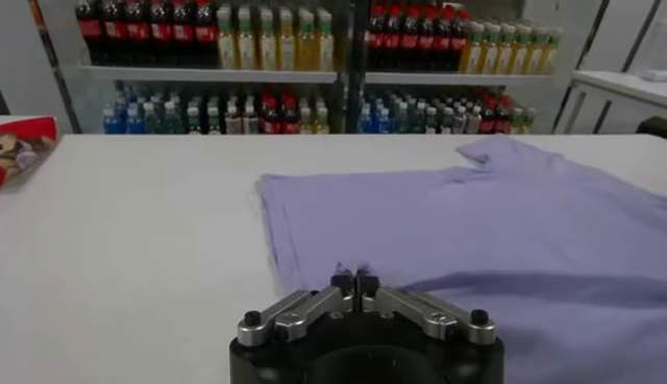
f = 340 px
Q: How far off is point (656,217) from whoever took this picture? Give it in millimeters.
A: Roughly 453 mm from the viewpoint.
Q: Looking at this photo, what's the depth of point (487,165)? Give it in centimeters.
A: Maybe 54.8 cm.
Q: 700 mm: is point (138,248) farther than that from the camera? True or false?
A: False.
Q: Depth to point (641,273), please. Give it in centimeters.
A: I'd say 35.0 cm.
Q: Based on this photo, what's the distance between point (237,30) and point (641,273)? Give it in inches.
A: Estimated: 50.6 in.
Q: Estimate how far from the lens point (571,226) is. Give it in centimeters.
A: About 42.0 cm.
